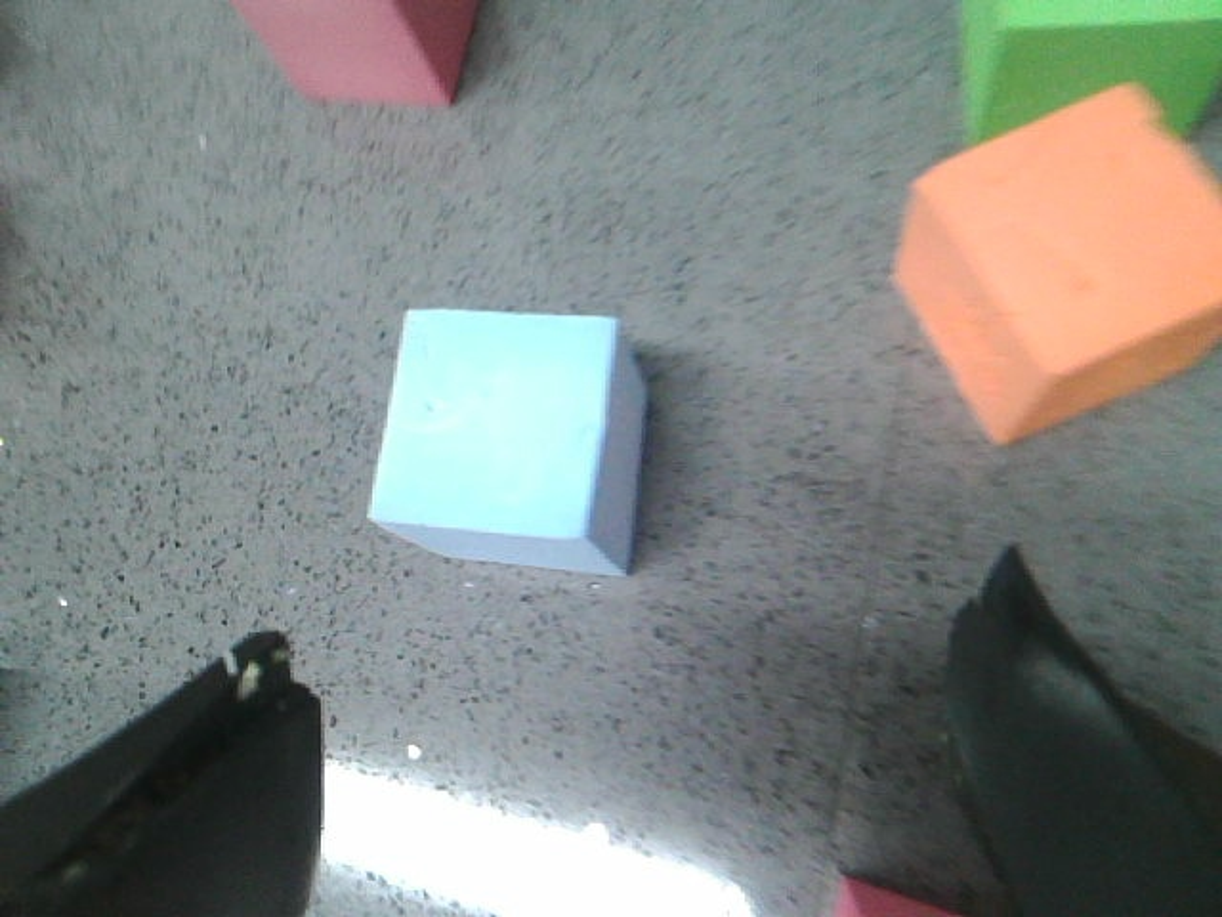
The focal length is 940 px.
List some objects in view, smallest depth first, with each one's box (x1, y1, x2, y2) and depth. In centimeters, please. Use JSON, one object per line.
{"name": "orange cube", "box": [895, 84, 1222, 443], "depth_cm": 22.9}
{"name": "light blue cube", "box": [369, 309, 645, 575], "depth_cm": 24.2}
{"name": "green cube", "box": [962, 0, 1222, 141], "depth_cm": 26.3}
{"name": "red cube", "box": [233, 0, 477, 105], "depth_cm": 32.2}

